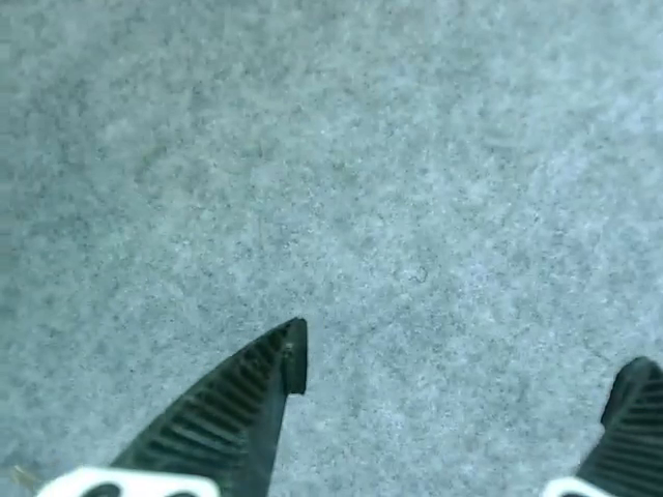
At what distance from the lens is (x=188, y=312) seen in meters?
0.185

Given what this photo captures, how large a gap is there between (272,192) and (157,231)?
4.9 cm

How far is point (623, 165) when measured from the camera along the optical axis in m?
0.170

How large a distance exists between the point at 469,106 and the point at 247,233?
9.7cm

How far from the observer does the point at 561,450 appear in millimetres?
176

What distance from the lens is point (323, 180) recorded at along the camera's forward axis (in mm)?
177

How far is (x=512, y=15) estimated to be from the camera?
0.558 ft

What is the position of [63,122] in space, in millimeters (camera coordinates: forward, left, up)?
(186, 111, 50)

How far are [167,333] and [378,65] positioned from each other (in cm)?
13.2

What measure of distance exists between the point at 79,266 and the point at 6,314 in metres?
0.038

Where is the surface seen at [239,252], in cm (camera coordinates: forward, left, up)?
(18.1, 4.0, -0.1)

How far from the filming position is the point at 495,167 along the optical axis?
17.4 centimetres

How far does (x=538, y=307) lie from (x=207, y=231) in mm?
129

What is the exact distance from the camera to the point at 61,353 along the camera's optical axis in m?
0.190

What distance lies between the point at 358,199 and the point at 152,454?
0.383 ft

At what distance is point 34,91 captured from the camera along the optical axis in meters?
0.186

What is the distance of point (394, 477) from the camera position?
18.1cm

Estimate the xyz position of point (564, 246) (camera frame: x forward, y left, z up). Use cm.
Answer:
(17.4, -8.2, 0.1)
